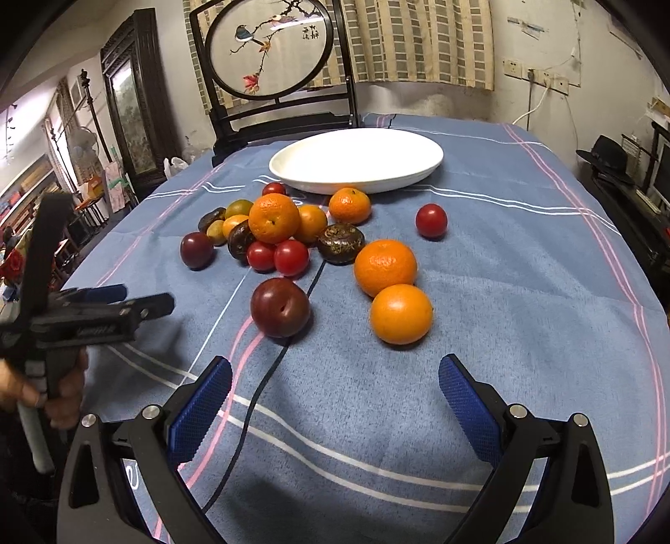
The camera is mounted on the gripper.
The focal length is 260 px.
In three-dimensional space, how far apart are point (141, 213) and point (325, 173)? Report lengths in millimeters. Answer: 406 mm
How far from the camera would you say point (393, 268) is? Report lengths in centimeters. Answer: 16.7 cm
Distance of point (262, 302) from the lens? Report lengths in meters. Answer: 0.160 m
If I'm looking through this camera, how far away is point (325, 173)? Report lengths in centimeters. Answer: 35.8 cm
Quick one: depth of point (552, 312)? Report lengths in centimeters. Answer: 14.9 cm
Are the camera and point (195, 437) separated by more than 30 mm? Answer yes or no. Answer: yes
